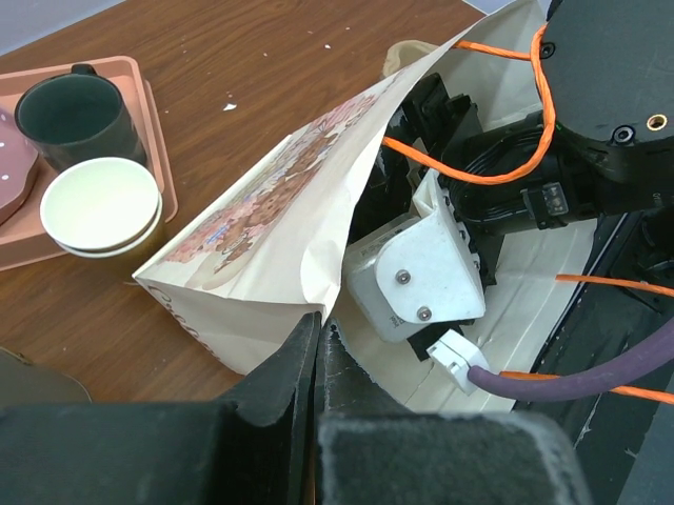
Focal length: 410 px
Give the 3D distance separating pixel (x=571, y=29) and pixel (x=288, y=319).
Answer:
132 millimeters
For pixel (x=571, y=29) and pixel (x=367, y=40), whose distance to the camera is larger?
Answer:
Pixel (x=367, y=40)
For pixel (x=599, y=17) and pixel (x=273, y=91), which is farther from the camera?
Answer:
Pixel (x=273, y=91)
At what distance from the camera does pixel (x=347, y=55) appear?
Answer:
601 millimeters
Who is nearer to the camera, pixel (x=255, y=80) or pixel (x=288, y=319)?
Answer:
Pixel (x=288, y=319)
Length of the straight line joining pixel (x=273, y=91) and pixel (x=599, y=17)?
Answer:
491 millimeters
